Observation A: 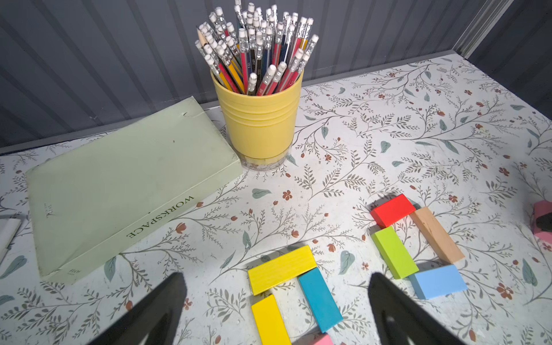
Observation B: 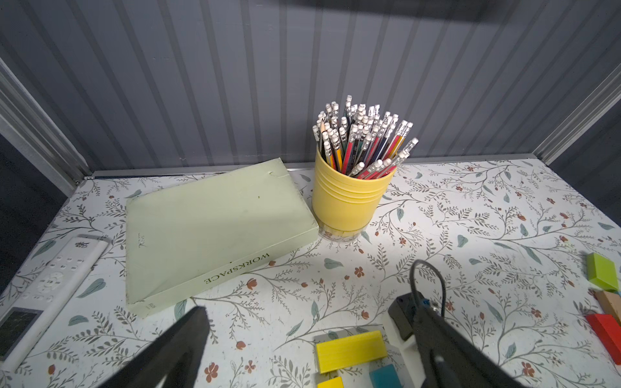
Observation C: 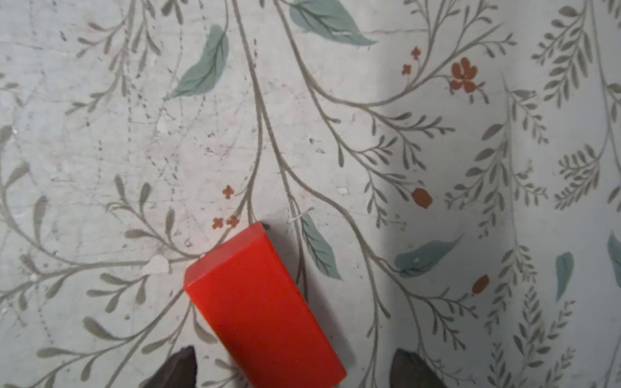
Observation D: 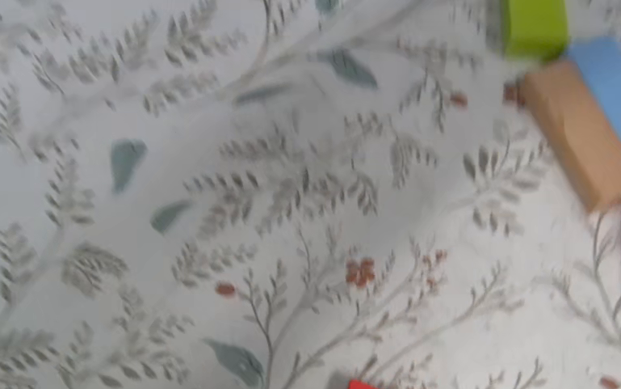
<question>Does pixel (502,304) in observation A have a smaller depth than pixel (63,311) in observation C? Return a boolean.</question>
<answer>false</answer>
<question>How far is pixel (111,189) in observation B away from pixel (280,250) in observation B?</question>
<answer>35.4 centimeters</answer>
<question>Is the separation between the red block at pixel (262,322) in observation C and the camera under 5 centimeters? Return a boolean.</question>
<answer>false</answer>
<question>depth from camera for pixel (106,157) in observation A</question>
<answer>30.6 centimeters</answer>
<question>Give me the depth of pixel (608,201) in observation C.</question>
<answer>16.5 centimeters</answer>
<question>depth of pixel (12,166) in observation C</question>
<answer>9.4 centimeters</answer>
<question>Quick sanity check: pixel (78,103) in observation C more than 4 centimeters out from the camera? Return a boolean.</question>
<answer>true</answer>
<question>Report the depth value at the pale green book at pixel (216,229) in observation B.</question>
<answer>34.0 centimeters</answer>
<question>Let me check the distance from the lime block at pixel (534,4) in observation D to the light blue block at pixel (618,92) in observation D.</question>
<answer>6.5 centimeters</answer>
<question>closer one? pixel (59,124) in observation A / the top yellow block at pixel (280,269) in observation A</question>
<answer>the top yellow block at pixel (280,269) in observation A</answer>
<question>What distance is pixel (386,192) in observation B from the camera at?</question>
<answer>48.0 centimeters</answer>
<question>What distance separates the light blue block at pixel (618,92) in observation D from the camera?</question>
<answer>27.9 centimeters</answer>
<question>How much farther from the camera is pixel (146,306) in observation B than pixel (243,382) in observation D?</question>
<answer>4.8 centimeters</answer>
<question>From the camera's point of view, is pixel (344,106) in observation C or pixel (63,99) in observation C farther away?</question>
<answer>pixel (344,106) in observation C</answer>
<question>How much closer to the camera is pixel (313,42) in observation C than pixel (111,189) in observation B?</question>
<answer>30.6 centimeters</answer>
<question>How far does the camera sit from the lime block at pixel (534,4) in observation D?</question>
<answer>30.9 centimeters</answer>
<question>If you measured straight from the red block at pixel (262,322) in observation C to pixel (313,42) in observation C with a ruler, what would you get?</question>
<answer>8.9 centimeters</answer>
